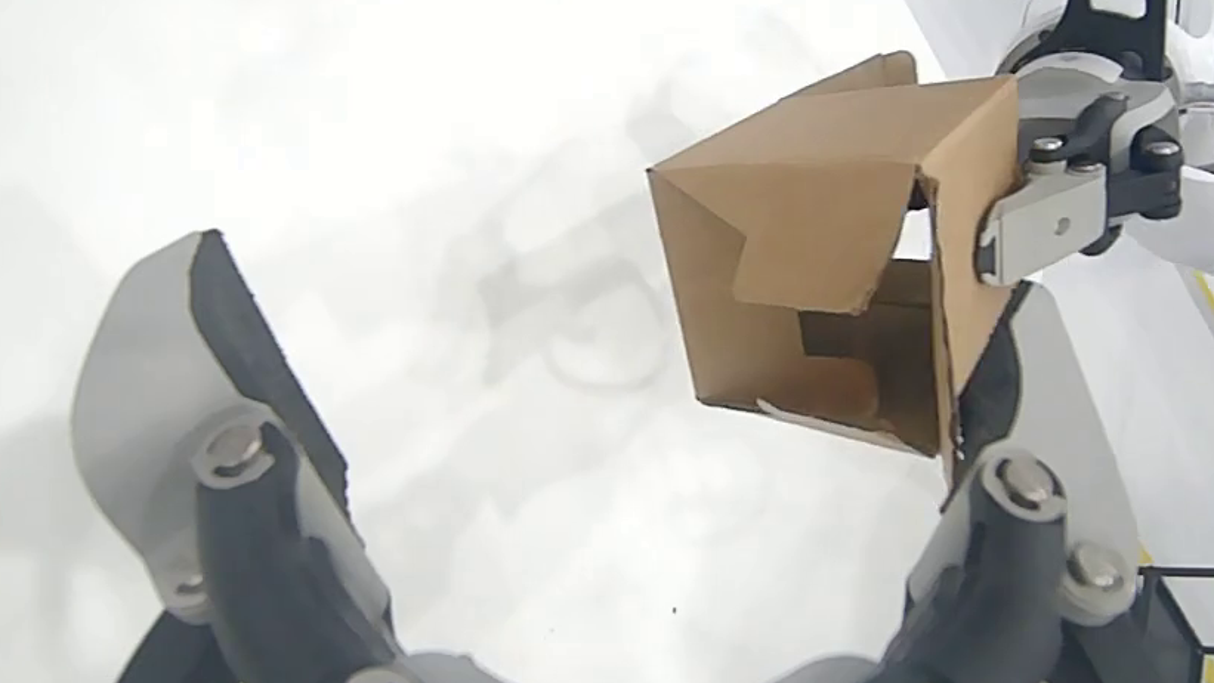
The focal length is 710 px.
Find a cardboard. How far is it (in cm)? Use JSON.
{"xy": [782, 216], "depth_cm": 17.6}
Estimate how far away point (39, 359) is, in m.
0.215
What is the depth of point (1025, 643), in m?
0.066
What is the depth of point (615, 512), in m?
0.338
